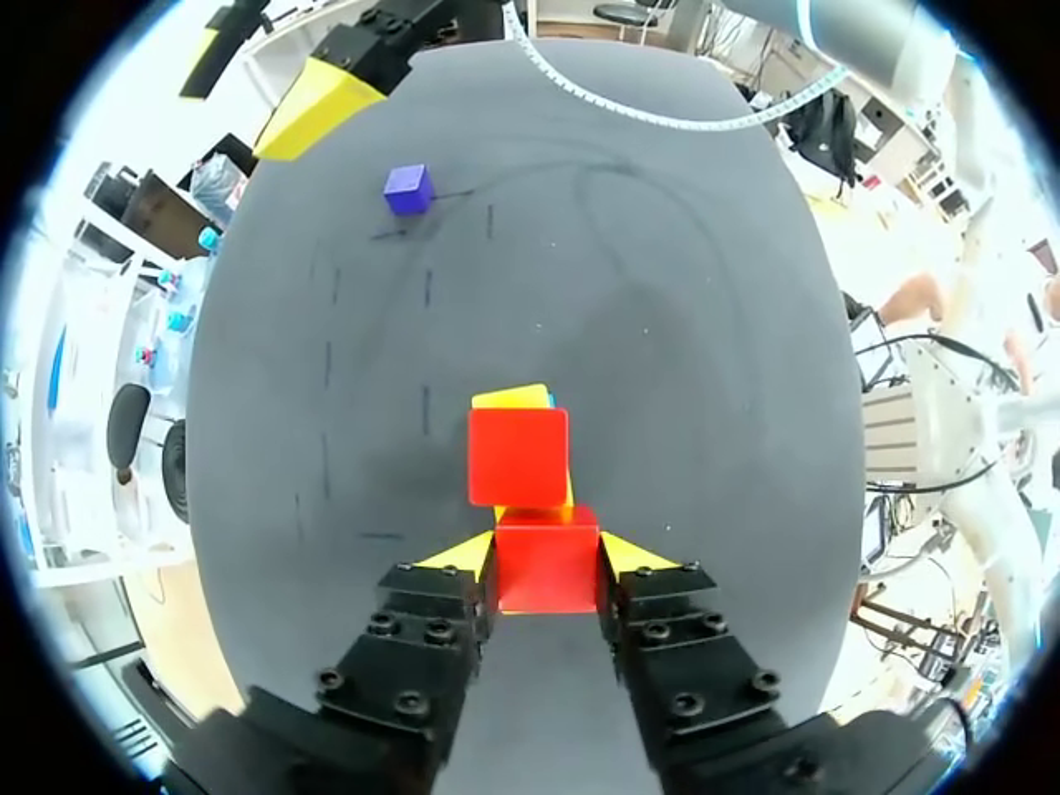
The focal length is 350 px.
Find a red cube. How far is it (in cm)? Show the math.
Position in the image: (517, 446)
Edge pixels: (469, 458), (567, 458)
Apparent size = 567 − 469 = 98 px
Actual size ≈ 3.0 cm
Depth = focal length × actual size / apparent size = 350 × 3.0 / 98 = 10.7 cm
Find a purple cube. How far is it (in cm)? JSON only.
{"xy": [409, 191], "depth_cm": 21.9}
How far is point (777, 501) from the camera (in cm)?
21.9
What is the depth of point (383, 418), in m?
0.224
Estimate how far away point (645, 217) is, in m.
0.249
